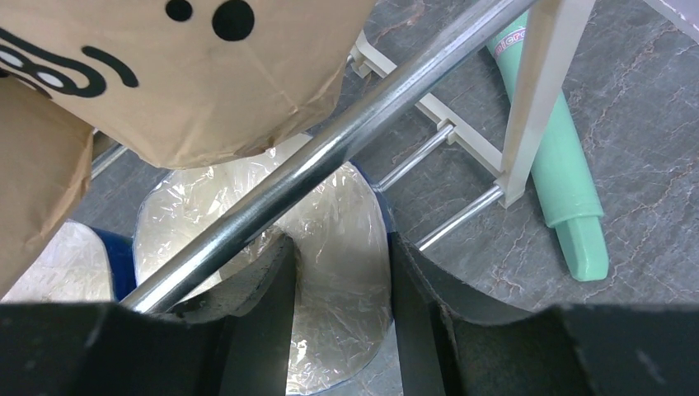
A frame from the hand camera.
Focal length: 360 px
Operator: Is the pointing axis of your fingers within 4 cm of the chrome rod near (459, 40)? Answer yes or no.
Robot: no
